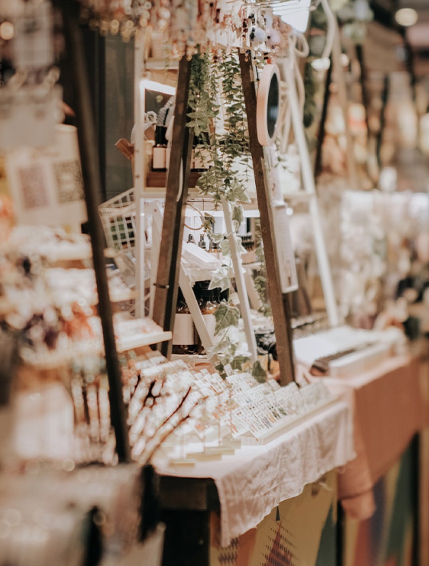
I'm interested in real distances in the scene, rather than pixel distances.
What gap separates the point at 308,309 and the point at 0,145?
2.55m

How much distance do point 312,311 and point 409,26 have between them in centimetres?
340

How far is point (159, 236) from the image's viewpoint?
2.45 metres

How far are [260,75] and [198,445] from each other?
1259 millimetres

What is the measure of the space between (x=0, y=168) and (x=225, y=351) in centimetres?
120

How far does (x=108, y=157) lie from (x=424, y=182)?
4.32 m

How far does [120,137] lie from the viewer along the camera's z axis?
2515 mm

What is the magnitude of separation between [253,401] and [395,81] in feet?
14.5

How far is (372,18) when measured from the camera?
17.3 feet

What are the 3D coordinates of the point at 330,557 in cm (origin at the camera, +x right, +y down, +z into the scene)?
(48, 113, 290)

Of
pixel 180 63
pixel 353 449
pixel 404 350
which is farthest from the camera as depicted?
pixel 404 350

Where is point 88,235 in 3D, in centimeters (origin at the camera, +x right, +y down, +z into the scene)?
(-28, -11, 158)

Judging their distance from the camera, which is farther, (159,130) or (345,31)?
(345,31)

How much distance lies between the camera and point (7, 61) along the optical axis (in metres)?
1.51

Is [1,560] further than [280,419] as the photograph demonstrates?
No

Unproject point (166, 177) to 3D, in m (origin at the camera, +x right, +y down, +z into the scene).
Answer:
(-0.17, -0.37, 2.49)

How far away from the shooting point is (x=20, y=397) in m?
1.52

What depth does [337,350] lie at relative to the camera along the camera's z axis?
3431 mm

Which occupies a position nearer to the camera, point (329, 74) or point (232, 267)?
point (232, 267)

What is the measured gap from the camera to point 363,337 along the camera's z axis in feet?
12.4

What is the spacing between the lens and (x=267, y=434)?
2194 mm

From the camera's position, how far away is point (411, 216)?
498 centimetres

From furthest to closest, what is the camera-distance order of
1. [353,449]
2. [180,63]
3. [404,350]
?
[404,350] > [353,449] > [180,63]
